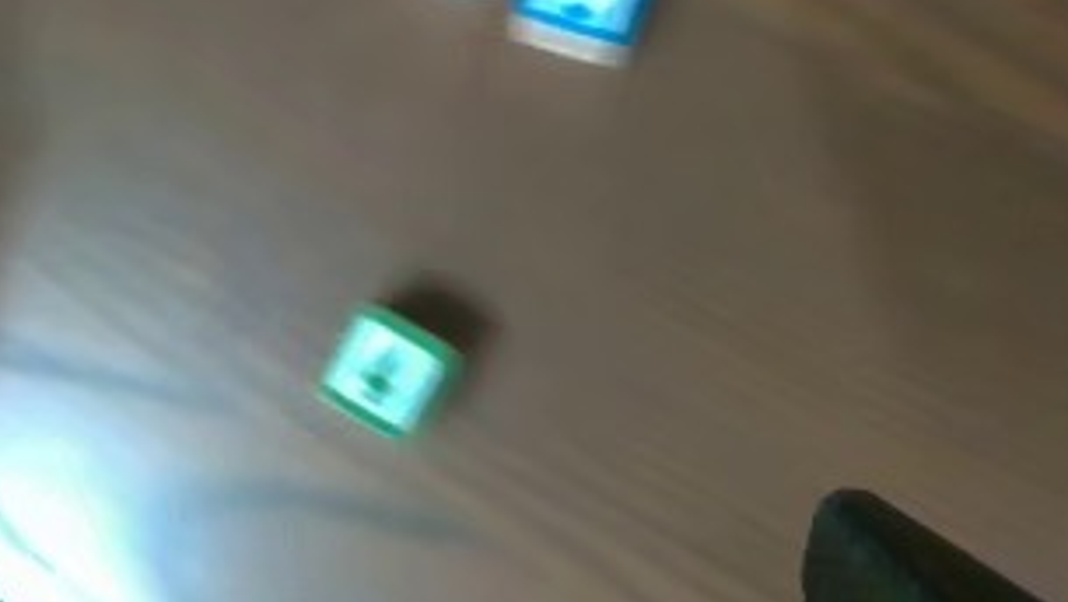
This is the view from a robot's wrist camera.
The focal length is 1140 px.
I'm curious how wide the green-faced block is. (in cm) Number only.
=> 3.1
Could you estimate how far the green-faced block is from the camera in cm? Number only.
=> 31.9
